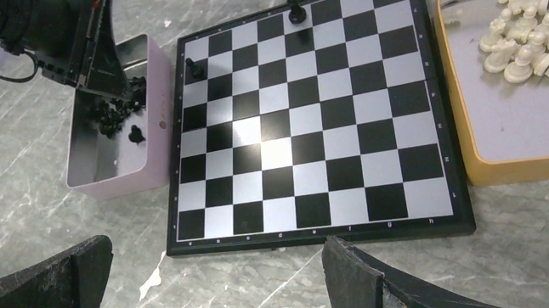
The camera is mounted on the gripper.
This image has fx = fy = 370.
sideways alignment to the black pawn located at (x=197, y=69) (millimeters; count right as positive):
-35
distance, fingertips to the board located at (x=317, y=154) (millimeters):
232
lens-to-black pawn located at (x=197, y=69) distance (millimeters):
440
